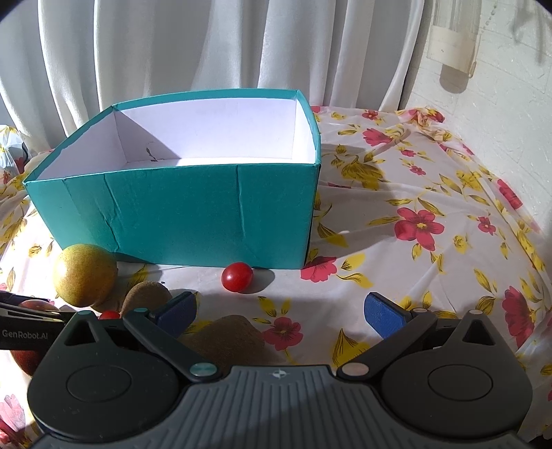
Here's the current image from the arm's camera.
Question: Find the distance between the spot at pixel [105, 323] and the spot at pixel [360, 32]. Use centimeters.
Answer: approx. 62.8 cm

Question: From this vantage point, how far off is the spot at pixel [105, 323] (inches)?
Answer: approx. 2.9 in

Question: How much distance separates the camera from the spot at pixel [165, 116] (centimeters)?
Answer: approx. 32.0 cm

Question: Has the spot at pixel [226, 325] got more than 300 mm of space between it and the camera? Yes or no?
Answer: no

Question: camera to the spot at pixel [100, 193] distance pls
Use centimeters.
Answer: approx. 16.5 cm

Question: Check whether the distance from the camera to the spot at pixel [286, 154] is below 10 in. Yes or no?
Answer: no

